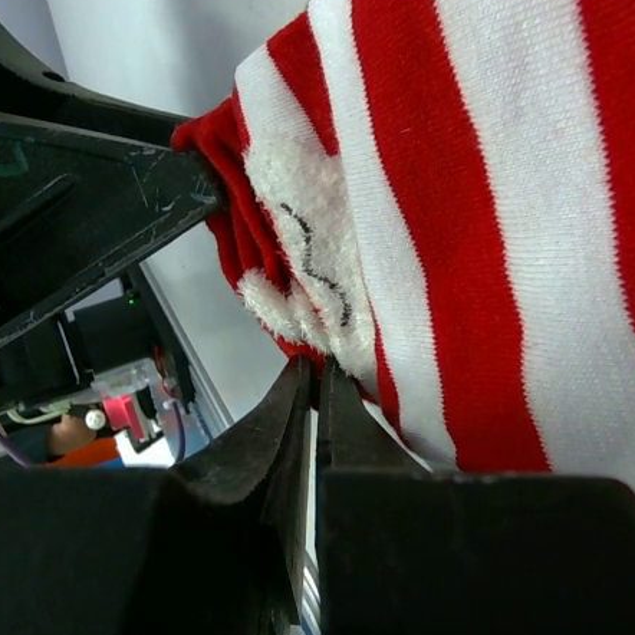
To grasp the red-and-white striped fabric sock near <503, 167>, the jaws have to slide right.
The distance from the camera to the red-and-white striped fabric sock near <503, 167> is 73mm.
